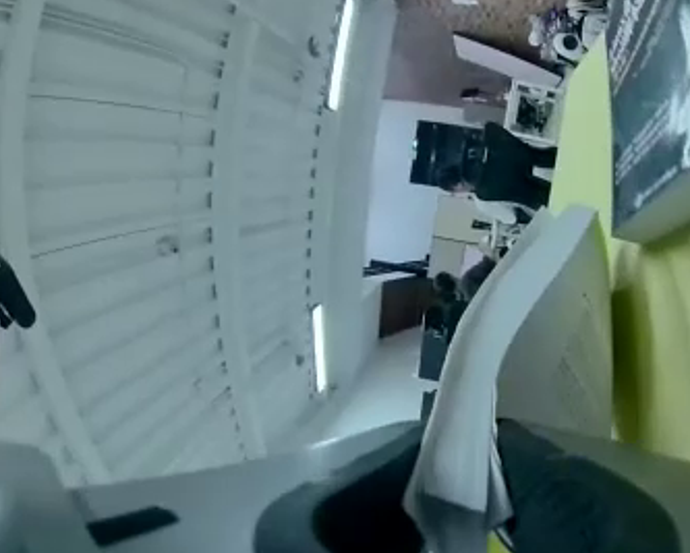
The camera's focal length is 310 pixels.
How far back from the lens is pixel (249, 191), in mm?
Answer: Estimated at 3033 mm.
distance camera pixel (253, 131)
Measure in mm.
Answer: Maybe 2857 mm.
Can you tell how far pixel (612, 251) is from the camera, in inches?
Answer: Its depth is about 8.9 in.
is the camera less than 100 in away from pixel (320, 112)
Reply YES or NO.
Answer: NO
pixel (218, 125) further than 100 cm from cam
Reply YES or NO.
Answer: YES
